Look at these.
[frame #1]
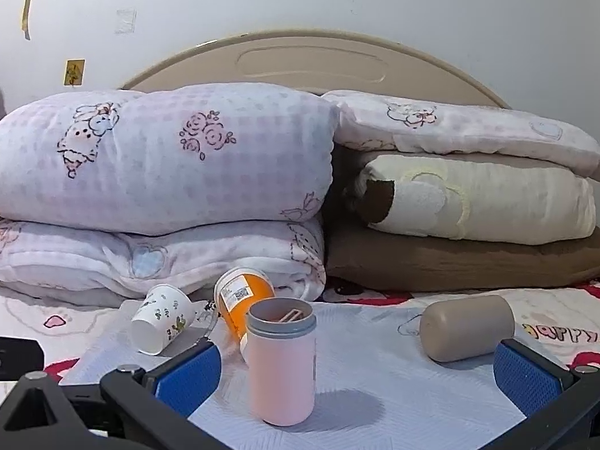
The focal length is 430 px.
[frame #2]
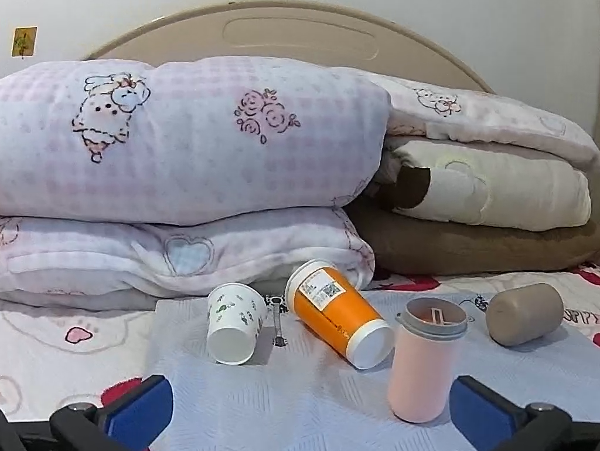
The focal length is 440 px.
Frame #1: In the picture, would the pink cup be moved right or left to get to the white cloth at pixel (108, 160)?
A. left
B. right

A

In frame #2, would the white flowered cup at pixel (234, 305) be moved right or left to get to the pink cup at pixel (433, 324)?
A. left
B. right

B

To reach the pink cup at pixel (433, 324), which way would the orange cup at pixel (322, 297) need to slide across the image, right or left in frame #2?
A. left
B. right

B

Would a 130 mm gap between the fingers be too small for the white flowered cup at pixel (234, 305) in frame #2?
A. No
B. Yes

A

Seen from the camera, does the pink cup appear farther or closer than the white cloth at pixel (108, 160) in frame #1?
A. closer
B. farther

A

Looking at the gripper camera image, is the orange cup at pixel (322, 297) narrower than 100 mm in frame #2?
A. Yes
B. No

A

